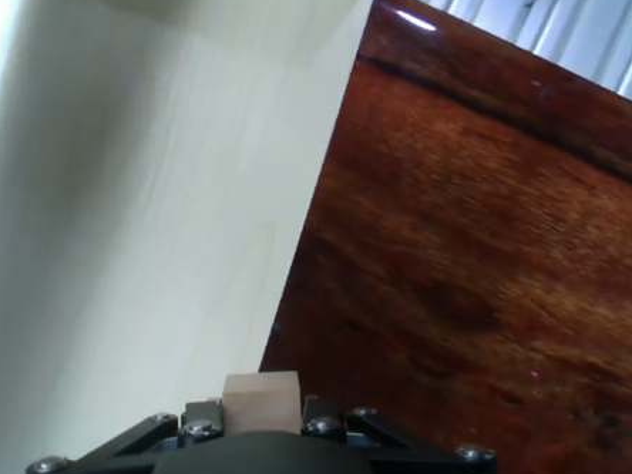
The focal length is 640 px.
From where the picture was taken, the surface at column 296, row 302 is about 21.3 inches away.
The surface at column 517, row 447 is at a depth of 21.5 inches.
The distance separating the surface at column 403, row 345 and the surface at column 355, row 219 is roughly 4.4 inches.
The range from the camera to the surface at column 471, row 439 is 21.4 inches.
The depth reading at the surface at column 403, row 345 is 21.4 inches.
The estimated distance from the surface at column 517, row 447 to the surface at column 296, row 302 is 8.5 inches.
